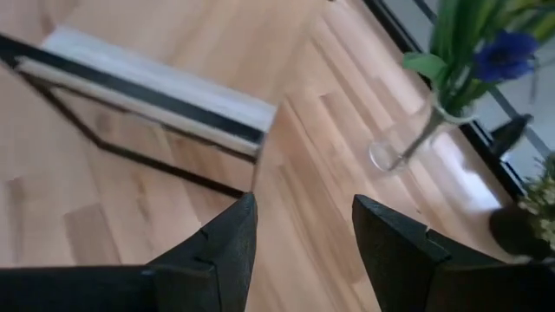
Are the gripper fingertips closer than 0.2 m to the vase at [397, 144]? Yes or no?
no
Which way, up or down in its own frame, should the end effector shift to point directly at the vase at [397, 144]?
down
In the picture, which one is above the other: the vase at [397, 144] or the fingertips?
the vase at [397, 144]
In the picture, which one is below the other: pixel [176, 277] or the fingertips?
pixel [176, 277]
